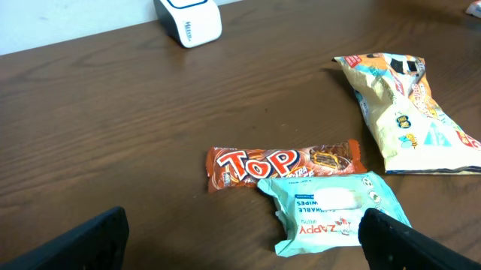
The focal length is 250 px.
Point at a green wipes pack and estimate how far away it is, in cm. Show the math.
Pixel: (323, 203)
Edge pixels: (278, 217), (396, 200)
Apparent size = sqrt((396 - 278)^2 + (217 - 200)^2) = 119 px
Actual size: about 10.8 cm
Distance = focal length * actual size / apparent size = 250 * 10.8 / 119 = 22.7 cm
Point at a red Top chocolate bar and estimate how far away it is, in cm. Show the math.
Pixel: (236, 166)
Edge pixels: (206, 170), (359, 151)
Apparent size = sqrt((359 - 206)^2 + (170 - 151)^2) = 154 px
Actual size: about 17.1 cm
Distance = focal length * actual size / apparent size = 250 * 17.1 / 154 = 27.8 cm
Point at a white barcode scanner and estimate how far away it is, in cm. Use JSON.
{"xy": [189, 17], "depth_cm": 41.2}
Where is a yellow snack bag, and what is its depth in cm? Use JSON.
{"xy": [426, 146], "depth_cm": 24.3}
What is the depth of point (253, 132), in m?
0.310
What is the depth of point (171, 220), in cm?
23.2
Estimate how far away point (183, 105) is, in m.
0.341
